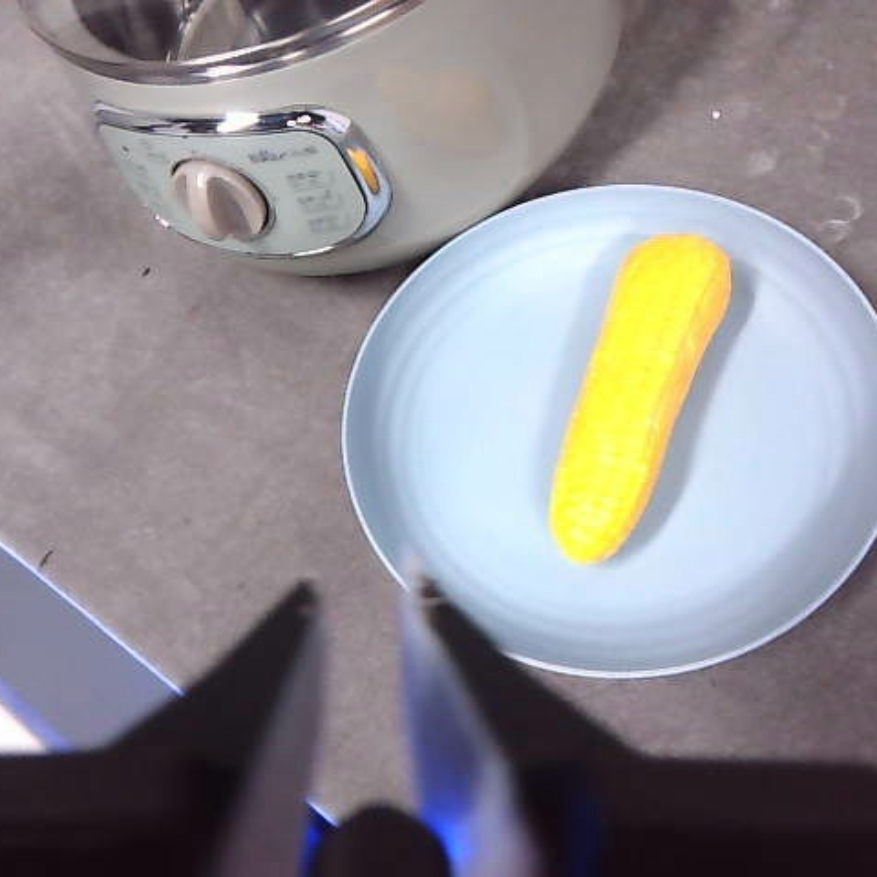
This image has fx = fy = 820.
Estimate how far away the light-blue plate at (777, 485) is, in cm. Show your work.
True span ≈ 19.8 cm
Edge pixels: (408, 281), (850, 573)
Apparent span = √((850 - 408)² + (573 - 281)²) = 530 px
Depth = focal length · true span / apparent span = 820 · 19.8 / 530 = 30.6 cm
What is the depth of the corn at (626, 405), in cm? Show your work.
True span ≈ 12.9 cm
Edge pixels: (566, 555), (694, 236)
Apparent span = √((694 - 566)² + (555 - 236)²) = 344 px
Depth = focal length · true span / apparent span = 820 · 12.9 / 344 = 30.8 cm
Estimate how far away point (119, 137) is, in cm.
32.9
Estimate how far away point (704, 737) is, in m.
0.274
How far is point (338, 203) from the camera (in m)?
0.320
